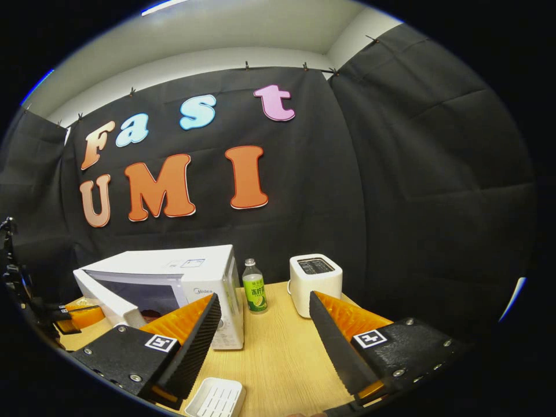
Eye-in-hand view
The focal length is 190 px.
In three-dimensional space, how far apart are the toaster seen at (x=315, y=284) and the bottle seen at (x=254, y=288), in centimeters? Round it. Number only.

17

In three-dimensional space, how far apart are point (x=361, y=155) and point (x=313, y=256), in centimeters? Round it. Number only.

62

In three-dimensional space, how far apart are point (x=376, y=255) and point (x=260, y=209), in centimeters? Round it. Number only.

57

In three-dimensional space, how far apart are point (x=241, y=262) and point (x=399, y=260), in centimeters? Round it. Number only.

66

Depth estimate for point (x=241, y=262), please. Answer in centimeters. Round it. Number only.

73

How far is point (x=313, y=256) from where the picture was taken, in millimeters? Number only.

557

